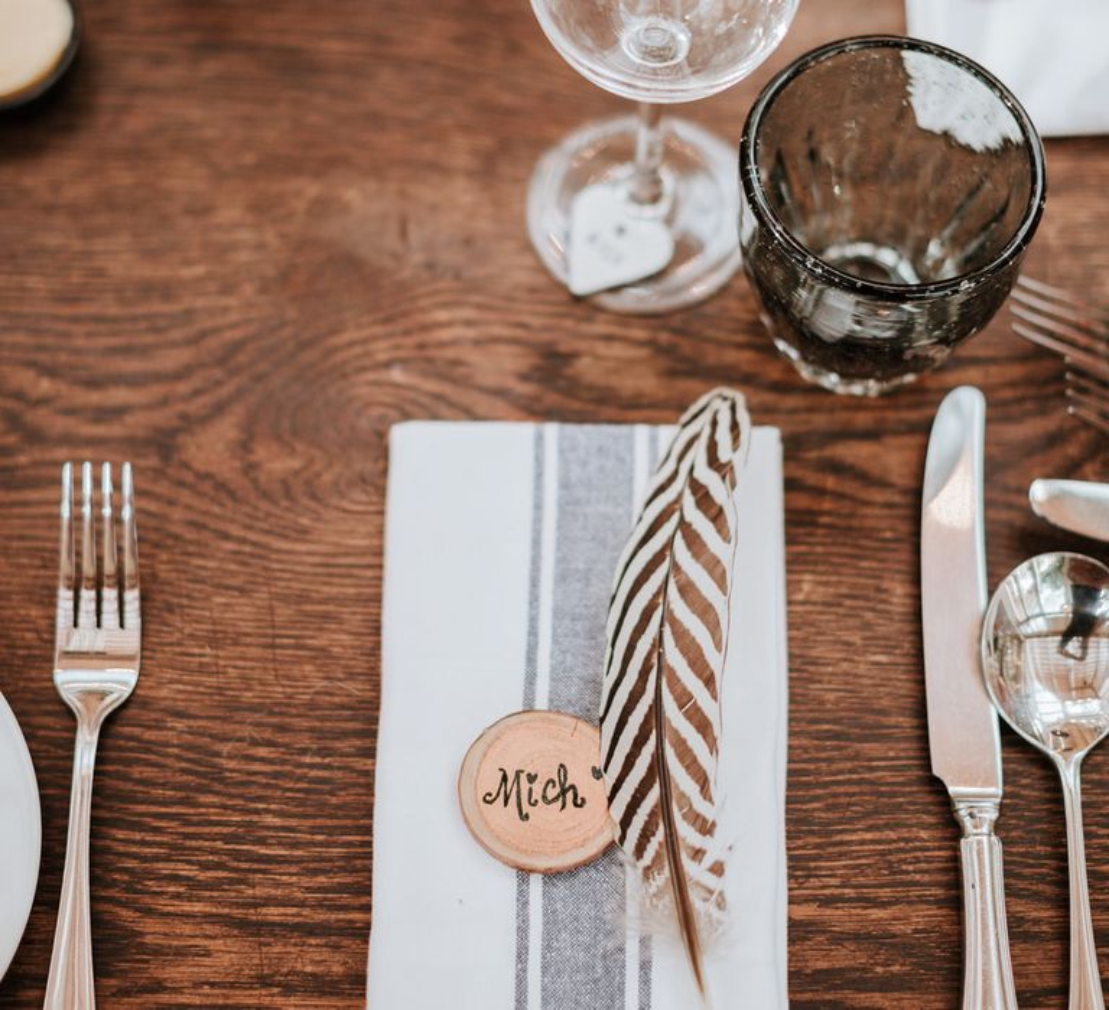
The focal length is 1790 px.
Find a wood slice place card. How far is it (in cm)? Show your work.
Pixel: (537, 792)
Edges: (510, 716), (563, 869)
Apparent size = √((563 − 510)² + (869 − 716)²) = 162 px
Real size ≈ 4.8 cm
Distance from the camera = focal length × real size / apparent size = 1790 × 4.8 / 162 = 53.0 cm
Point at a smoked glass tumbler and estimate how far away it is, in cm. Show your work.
Pixel: (884, 207)
Edges: (844, 391), (919, 42)
Apparent size = √((919 − 844)² + (391 − 42)²) = 357 px
Real size ≈ 11.2 cm
Distance from the camera = focal length × real size / apparent size = 1790 × 11.2 / 357 = 56.2 cm
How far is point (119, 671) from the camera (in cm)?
55.5
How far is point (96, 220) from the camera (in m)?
0.625
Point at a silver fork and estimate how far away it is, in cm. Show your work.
Pixel: (91, 697)
Edges: (70, 1009), (104, 463)
Apparent size = √((104 − 70)² + (1009 − 463)²) = 547 px
Real size ≈ 16.9 cm
Distance from the camera = focal length × real size / apparent size = 1790 × 16.9 / 547 = 55.3 cm
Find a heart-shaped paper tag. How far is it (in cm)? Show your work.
Pixel: (612, 241)
Edges: (586, 186), (634, 280)
Apparent size = √((634 − 586)² + (280 − 186)²) = 106 px
Real size ≈ 3.6 cm
Distance from the camera = focal length × real size / apparent size = 1790 × 3.6 / 106 = 60.8 cm
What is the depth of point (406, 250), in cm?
62.1
